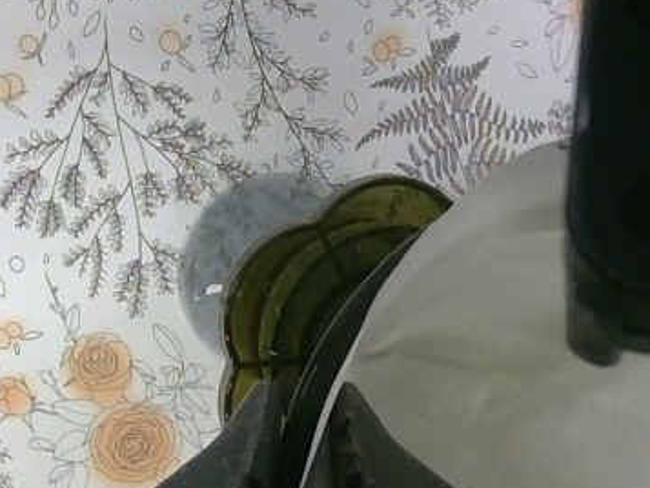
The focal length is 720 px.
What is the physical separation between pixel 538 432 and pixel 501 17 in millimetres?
231

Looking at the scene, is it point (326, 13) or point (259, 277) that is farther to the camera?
point (326, 13)

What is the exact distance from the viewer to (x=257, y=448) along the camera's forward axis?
10.4 cm

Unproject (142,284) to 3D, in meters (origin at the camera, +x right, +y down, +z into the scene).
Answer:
(-0.079, 0.018, 0.308)

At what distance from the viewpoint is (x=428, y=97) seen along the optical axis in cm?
34.0

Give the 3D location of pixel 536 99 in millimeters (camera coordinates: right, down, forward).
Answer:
(103, -70, 358)

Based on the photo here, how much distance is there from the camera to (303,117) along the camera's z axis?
321 mm

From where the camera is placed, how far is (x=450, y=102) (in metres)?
0.34

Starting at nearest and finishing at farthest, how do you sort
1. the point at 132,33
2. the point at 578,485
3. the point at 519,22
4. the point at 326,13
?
1. the point at 578,485
2. the point at 132,33
3. the point at 326,13
4. the point at 519,22

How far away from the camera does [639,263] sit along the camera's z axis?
0.125 feet

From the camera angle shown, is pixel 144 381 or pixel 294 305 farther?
pixel 144 381

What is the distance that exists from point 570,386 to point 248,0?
0.693ft

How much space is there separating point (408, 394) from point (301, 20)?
0.19 m

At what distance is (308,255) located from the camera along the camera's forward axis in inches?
7.52

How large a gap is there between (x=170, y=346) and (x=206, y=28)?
13.7 cm

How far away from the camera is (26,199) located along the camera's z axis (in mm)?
288

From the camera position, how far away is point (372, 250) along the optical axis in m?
0.19
